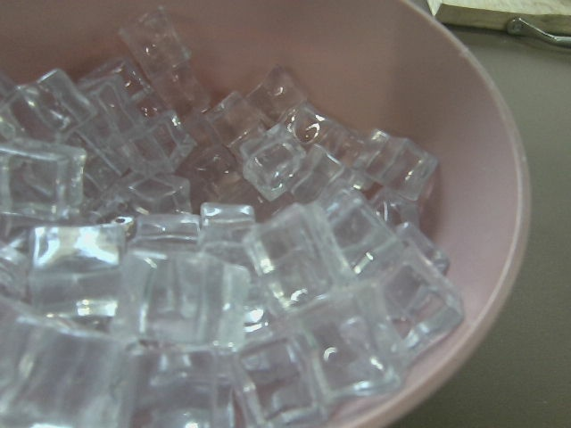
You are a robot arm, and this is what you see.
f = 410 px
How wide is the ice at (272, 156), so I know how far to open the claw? roughly 3.3 cm
